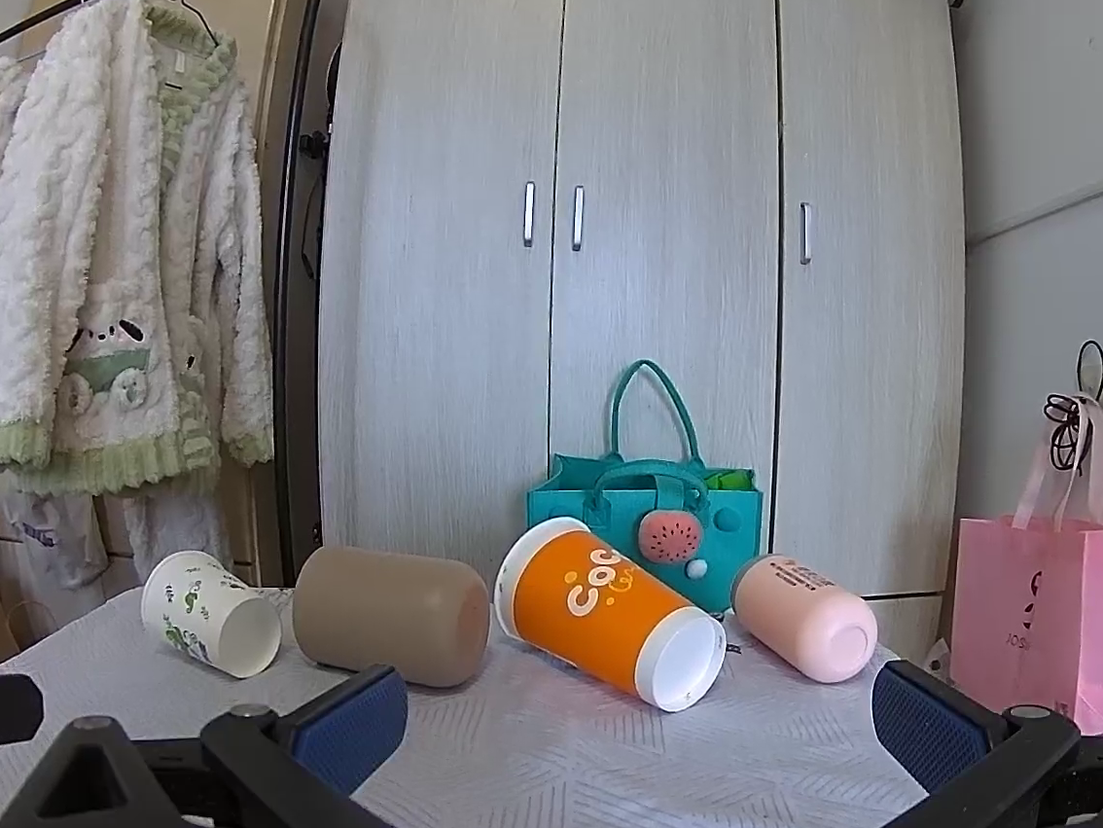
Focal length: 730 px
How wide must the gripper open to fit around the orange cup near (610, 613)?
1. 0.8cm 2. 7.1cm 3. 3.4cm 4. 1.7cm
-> 2
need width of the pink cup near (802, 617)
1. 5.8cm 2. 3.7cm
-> 1
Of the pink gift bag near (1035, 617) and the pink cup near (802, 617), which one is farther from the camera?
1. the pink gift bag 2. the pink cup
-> 1
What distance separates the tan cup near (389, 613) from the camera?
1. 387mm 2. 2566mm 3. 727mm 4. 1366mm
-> 1
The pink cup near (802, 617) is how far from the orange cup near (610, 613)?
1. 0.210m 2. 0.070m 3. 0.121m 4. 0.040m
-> 3
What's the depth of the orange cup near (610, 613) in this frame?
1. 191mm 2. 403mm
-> 2
